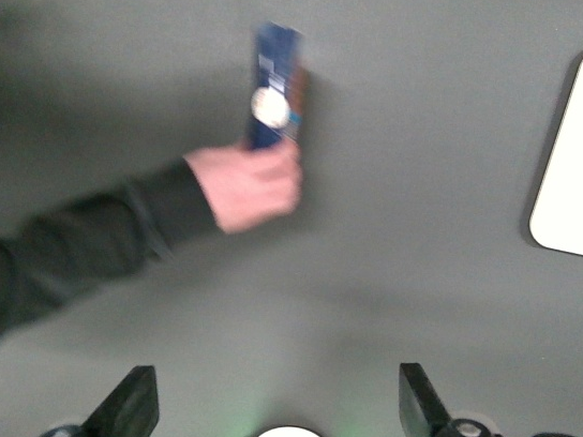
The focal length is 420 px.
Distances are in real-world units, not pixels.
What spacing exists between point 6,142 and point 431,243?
21.02 inches

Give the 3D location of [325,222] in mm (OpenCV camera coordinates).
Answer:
(44, 5, 536)

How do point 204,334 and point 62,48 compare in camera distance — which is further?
point 204,334

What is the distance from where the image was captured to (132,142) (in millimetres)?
497

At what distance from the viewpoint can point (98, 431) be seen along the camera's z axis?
112 mm

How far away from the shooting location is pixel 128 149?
49.9 centimetres

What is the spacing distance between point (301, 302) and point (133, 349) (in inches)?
10.45

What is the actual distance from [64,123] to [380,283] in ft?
1.441

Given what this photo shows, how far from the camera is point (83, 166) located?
50.8cm

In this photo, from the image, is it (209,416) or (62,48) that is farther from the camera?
(209,416)

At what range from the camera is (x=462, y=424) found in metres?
0.101

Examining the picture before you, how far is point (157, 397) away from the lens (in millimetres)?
150

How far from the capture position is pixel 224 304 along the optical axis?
0.588 meters

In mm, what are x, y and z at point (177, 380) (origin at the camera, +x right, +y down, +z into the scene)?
(-176, 250, 636)

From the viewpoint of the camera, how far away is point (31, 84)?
484 millimetres

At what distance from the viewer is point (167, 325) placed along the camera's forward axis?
606mm

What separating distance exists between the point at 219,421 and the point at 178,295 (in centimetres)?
23.5

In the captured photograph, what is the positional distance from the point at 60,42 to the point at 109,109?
0.275ft

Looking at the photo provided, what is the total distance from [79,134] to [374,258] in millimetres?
393

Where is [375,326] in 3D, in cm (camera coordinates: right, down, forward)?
(12.0, 15.3, 58.2)
